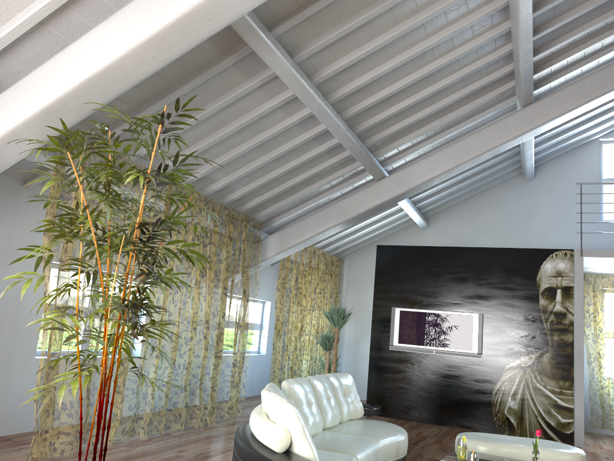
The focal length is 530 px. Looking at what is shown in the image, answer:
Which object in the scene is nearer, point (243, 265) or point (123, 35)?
point (123, 35)

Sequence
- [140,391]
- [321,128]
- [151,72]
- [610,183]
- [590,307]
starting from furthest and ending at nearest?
[590,307] > [140,391] > [610,183] > [321,128] > [151,72]

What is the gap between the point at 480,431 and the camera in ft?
24.3

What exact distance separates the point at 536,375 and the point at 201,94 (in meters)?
5.78

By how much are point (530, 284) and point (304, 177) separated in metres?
3.60

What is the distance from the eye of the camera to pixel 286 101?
5.07 meters

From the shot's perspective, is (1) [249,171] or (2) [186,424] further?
(2) [186,424]

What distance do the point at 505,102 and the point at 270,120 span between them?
326 cm

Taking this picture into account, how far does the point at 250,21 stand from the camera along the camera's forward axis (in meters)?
3.72

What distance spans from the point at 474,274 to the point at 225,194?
3.88 meters

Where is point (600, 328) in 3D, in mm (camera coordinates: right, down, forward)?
(7172, 2381, 12993)

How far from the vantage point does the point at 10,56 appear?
3625 millimetres

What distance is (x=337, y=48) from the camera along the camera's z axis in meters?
4.72

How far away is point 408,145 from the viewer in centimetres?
701

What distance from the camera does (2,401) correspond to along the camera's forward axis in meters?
4.75

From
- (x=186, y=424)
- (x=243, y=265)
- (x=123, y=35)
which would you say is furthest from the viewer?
(x=243, y=265)

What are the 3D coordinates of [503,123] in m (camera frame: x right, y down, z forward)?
(2.42, -1.31, 6.54)

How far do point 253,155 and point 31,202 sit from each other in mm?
2265

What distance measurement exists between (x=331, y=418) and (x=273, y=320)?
5342 millimetres

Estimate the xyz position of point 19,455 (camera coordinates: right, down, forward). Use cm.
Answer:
(-226, 177, 418)

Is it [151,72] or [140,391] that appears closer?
[151,72]

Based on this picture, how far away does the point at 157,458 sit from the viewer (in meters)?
4.49

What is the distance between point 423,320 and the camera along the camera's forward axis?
796cm
